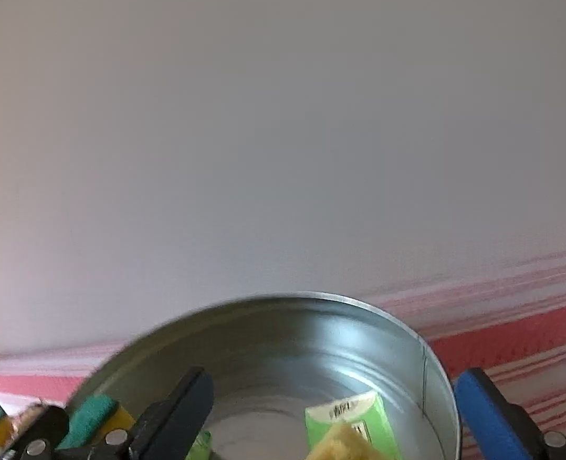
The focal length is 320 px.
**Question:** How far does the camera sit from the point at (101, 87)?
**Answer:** 29.6 centimetres

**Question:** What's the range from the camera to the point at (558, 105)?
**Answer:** 24.6 centimetres

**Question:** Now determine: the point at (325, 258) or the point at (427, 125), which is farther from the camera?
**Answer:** The point at (325, 258)

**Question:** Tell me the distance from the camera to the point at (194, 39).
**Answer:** 27.4 centimetres

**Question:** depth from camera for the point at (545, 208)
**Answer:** 28.6 centimetres

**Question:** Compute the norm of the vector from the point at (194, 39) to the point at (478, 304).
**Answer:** 38.4 centimetres

